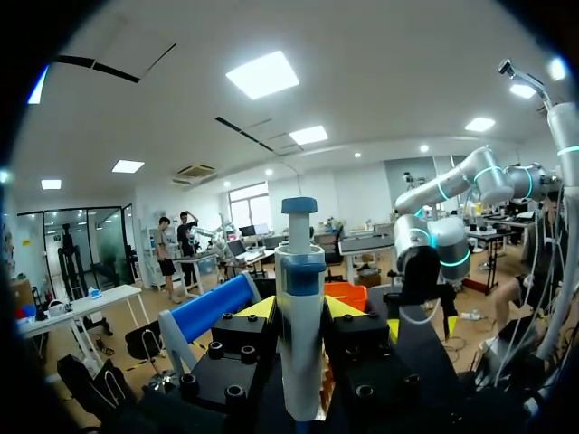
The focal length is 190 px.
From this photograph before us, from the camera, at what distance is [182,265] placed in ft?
10.380

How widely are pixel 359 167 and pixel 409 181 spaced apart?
323.0 cm

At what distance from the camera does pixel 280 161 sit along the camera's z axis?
4300 mm

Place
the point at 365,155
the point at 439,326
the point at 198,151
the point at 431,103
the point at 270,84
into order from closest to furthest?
the point at 439,326 → the point at 270,84 → the point at 431,103 → the point at 198,151 → the point at 365,155

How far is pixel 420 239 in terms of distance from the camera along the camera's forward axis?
0.371 metres

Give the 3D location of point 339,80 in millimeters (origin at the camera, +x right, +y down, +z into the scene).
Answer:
(473, -1694, 1728)

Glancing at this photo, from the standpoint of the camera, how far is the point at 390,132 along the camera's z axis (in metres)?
3.293

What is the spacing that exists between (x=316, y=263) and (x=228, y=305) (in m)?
0.390

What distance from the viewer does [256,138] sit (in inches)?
121.14

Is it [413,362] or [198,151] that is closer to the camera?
[413,362]

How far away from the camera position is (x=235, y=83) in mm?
1455

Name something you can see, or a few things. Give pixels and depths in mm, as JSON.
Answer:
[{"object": "pipette", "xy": [298, 298], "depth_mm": 87}]

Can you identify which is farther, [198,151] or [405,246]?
[198,151]

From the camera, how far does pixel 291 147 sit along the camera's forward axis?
3.820 meters

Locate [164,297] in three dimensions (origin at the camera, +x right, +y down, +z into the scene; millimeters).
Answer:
(-2674, 1422, 2934)

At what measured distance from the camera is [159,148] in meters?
2.356

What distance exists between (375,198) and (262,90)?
14.282ft

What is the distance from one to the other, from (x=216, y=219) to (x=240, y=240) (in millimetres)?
3942
